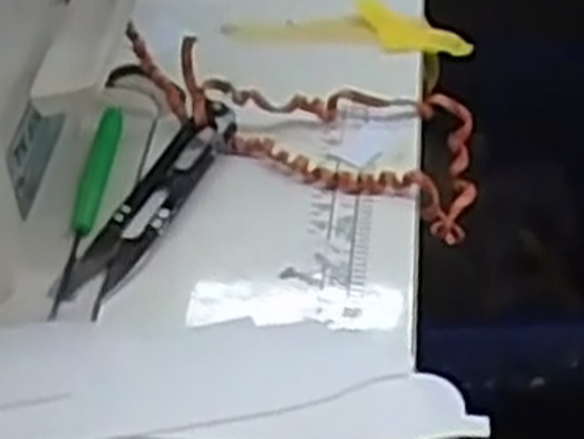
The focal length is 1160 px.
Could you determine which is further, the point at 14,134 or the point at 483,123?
the point at 483,123

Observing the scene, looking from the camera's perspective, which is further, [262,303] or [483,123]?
[483,123]

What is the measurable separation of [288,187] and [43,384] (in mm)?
122

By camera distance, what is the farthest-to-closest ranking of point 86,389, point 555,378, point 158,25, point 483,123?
point 483,123
point 555,378
point 158,25
point 86,389

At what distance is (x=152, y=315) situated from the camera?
1.279 ft

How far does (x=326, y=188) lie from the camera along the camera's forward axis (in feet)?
1.44

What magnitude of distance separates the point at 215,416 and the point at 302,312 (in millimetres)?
52

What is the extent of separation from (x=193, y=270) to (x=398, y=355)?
8.1 centimetres

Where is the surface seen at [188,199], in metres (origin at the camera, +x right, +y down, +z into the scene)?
(-0.038, -0.007, 0.428)

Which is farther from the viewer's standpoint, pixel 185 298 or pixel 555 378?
pixel 555 378

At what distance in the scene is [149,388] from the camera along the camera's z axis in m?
0.36

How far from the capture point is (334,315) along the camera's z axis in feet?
1.27

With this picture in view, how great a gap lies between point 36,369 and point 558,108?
0.83 meters

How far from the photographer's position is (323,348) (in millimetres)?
374

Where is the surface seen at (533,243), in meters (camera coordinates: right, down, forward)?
(0.222, 0.022, 1.061)

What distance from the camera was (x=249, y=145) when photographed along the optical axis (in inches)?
17.96

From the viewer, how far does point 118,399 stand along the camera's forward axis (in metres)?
0.36

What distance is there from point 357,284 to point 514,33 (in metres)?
0.68

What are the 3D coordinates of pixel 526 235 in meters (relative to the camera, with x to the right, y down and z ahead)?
(0.218, 0.015, 1.070)

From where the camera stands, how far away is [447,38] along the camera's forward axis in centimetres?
51.6

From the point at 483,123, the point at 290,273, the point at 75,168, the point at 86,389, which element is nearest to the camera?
the point at 86,389

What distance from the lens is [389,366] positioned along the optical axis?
365 mm
